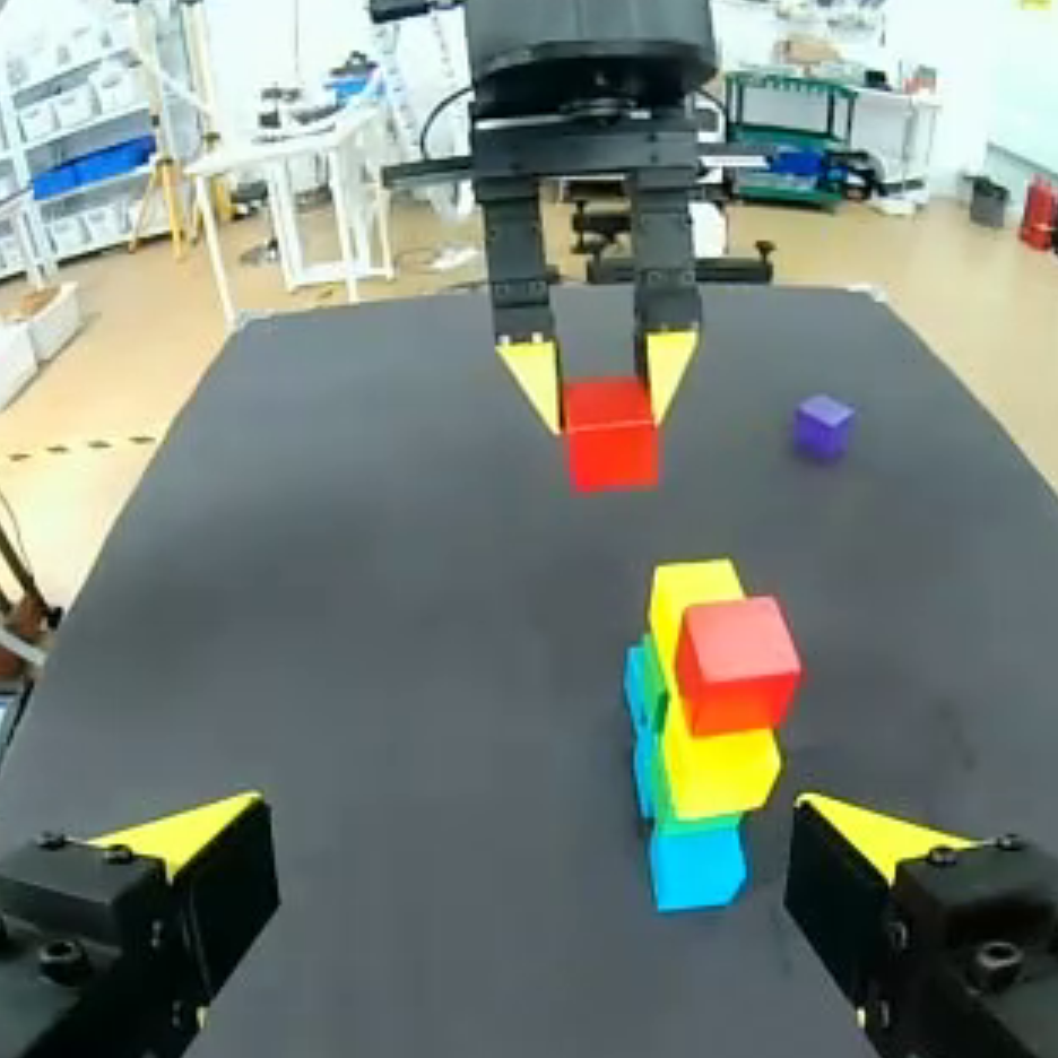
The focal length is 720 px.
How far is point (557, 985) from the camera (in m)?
0.23
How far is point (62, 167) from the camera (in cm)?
320.2
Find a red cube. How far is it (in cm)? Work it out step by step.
Pixel: (734, 662)
Edges: (732, 602), (741, 731)
Size in the image = sqrt((741 - 732)**2 + (731 - 602)**2) = 129 px
Actual size ~ 3.9 cm
Depth = focal length * actual size / size in the image = 720 * 3.9 / 129 = 21.8 cm
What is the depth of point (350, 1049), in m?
0.21
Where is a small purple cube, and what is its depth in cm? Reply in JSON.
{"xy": [825, 418], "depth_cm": 45.9}
